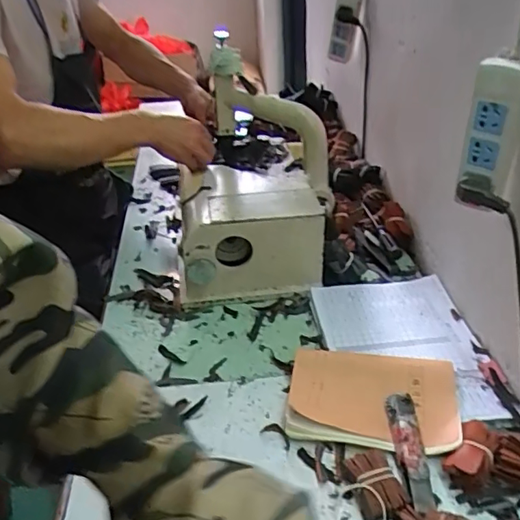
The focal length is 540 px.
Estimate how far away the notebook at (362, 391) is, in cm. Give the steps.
Edges: (288, 394), (459, 410)
True size ≈ 21.5 cm
Apparent size = √((459 - 288)² + (410 - 394)²) = 172 px
Depth = focal length × true size / apparent size = 540 × 21.5 / 172 = 67.5 cm
